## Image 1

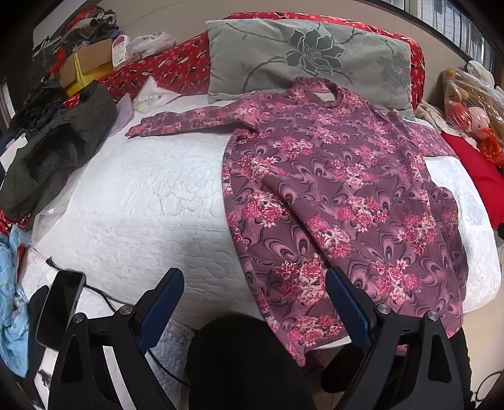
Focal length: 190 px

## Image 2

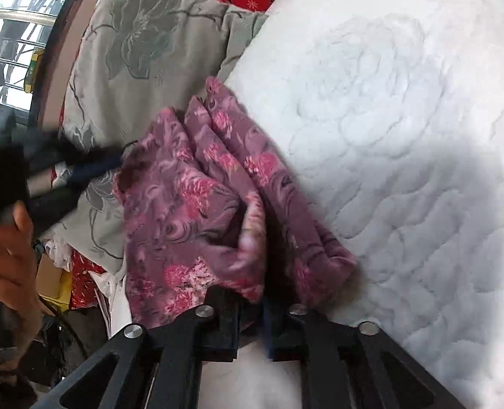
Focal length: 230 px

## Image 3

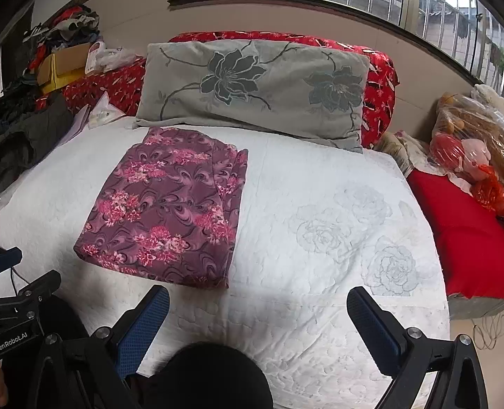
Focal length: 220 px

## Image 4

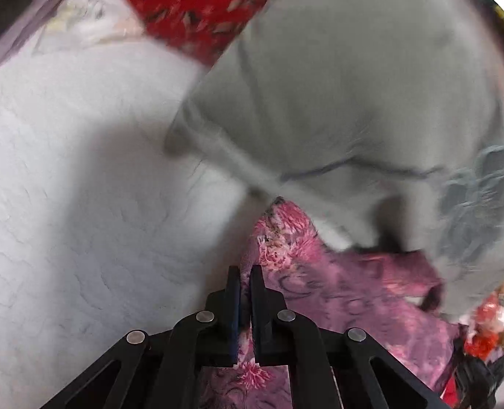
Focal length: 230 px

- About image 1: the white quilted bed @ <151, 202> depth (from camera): 35 centimetres
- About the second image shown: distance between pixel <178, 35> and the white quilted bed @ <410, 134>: 32 centimetres
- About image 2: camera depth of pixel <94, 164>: 15 centimetres
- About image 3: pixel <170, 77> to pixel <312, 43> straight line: 41 centimetres
